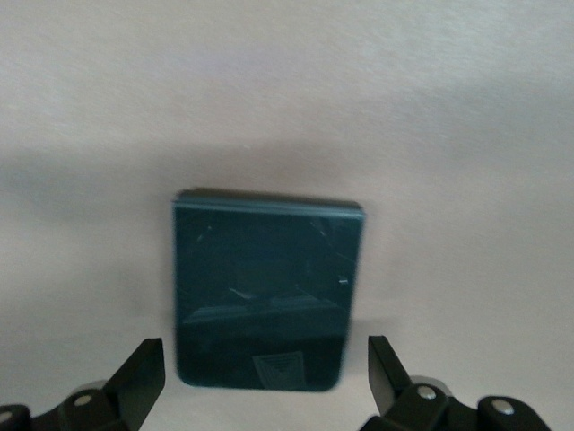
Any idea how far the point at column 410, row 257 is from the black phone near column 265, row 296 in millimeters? 64 millimeters
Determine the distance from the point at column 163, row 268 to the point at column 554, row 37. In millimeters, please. 176 millimeters
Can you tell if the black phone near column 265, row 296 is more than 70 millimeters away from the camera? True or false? true
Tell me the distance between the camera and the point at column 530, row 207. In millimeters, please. 144 millimeters
